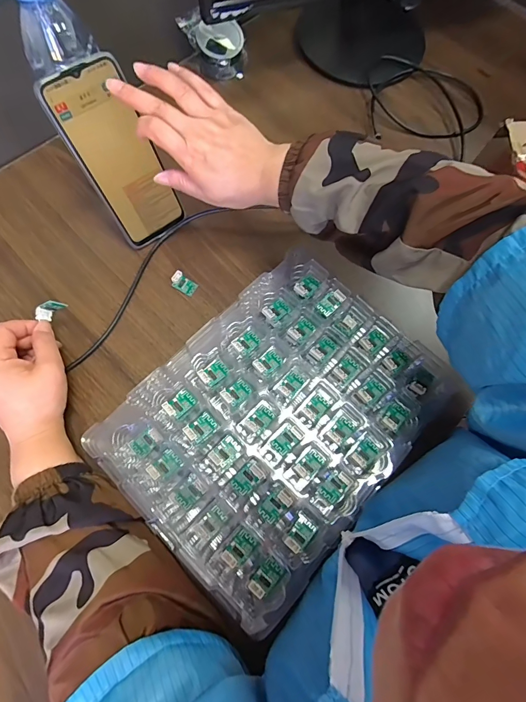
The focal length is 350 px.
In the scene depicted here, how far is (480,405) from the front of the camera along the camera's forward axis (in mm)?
243

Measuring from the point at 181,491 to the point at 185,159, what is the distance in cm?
29.6

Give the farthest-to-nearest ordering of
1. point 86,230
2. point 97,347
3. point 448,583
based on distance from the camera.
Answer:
point 86,230 > point 97,347 > point 448,583

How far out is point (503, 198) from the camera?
25.0 centimetres

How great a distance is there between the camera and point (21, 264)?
1.313ft

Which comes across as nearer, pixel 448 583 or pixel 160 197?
pixel 448 583

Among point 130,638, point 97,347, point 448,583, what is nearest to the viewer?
point 448,583

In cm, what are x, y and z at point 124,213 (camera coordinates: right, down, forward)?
(-14.9, -14.9, 38.1)

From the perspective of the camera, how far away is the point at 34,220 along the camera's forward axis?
0.418 meters

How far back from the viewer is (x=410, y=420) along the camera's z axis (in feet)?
1.060

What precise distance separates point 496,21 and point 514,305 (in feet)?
1.853

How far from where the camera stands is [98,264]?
40.7cm

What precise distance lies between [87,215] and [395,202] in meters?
0.352

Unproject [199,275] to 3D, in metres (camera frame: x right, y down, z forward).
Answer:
(-0.074, -0.088, 0.409)

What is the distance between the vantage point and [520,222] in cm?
24.1

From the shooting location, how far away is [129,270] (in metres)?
0.406

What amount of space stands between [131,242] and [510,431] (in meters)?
0.396

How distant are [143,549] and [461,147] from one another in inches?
23.50

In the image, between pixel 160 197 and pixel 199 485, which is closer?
pixel 199 485

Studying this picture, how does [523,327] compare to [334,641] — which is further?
[523,327]

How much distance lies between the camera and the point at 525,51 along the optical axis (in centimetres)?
49.4

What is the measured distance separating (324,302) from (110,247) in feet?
0.844

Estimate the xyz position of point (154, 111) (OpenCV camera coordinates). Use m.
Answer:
(-0.094, -0.207, 0.305)
